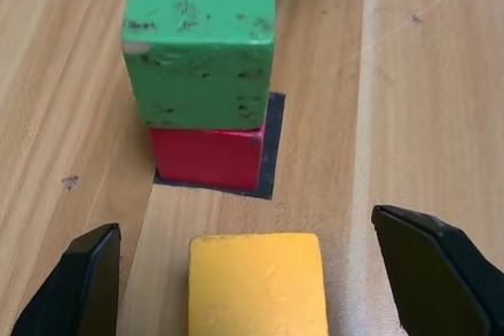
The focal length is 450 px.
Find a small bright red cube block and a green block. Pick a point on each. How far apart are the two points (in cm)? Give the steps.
Small bright red cube block: at (204, 157), depth ≈ 17.2 cm
Green block: at (201, 15), depth ≈ 12.3 cm
Offset across the image ≈ 3.3 cm
Depth offset = 17.2 − 12.3 = 4.9 cm
Total distance = √(offset across the image² + depth offset²) = √(3.3² + 4.9²) = 5.9 cm
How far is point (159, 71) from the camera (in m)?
0.130
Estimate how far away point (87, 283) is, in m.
0.091
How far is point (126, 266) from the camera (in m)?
0.177
